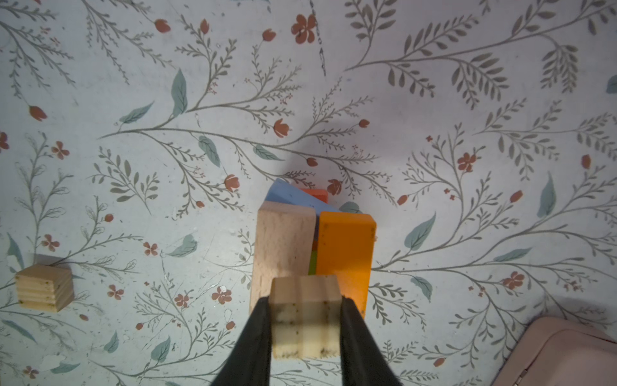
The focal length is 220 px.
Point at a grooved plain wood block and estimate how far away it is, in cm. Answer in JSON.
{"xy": [305, 298], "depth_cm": 8.7}
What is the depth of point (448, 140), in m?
0.154
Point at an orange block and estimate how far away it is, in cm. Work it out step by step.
Position in the image: (345, 240)
Edge pixels: (316, 259), (371, 266)
Apparent size = √((371 - 316)² + (266 - 259)²) = 55 px
Physical size ≈ 2.8 cm
Distance from the camera = focal length · physical size / apparent size = 220 · 2.8 / 55 = 11.2 cm
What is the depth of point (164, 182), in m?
0.164
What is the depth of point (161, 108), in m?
0.152
